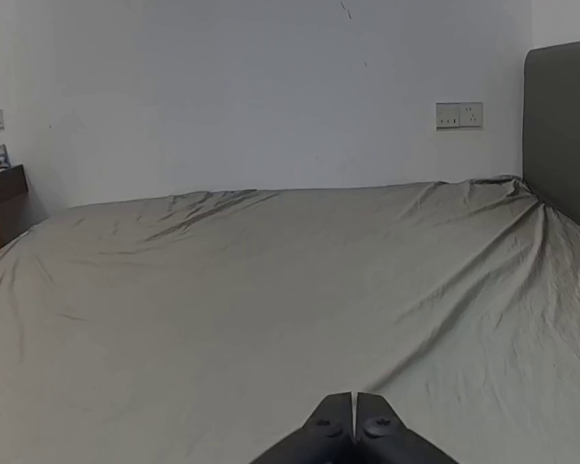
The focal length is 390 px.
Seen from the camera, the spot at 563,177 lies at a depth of 35.7 in.
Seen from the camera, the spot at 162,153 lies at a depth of 60.0 in.
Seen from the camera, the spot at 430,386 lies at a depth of 18.4 in.
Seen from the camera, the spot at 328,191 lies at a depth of 55.1 in.
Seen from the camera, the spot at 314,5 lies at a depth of 47.9 in.
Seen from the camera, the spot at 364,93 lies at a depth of 51.2 in.
